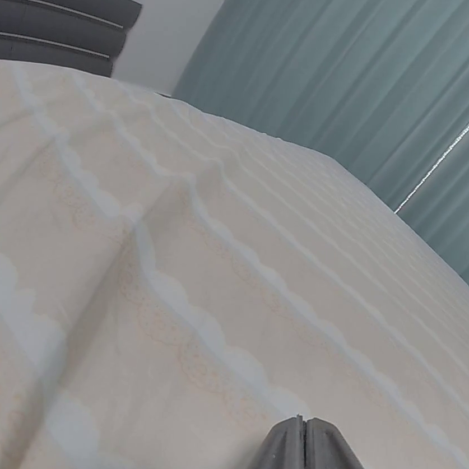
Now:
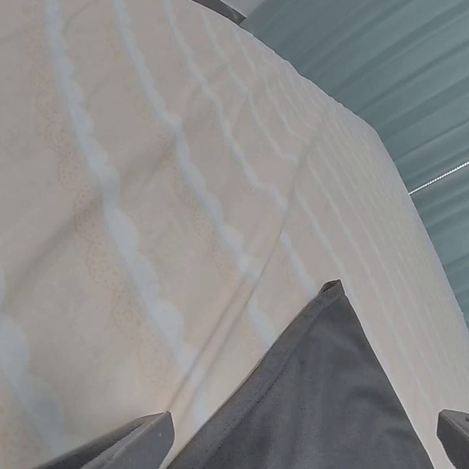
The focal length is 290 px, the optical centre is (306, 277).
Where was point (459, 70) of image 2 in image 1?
[396, 66]
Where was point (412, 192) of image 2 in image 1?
[397, 210]
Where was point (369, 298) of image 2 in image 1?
[391, 430]
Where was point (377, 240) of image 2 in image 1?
[374, 292]
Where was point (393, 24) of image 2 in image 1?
[313, 49]
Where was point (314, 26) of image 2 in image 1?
[238, 81]
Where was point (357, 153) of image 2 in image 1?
[309, 181]
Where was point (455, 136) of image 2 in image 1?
[419, 134]
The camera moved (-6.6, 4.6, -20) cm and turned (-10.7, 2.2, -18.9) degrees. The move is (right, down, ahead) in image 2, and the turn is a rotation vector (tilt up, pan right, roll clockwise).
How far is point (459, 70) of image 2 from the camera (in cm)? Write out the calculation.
Same point in image 1: (396, 66)
Lens distortion: too large to triangulate
Depth by eye: about 120.8 cm
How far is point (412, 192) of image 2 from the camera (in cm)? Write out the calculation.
Same point in image 1: (397, 210)
Lens distortion: too large to triangulate
Depth by eye: about 150.0 cm
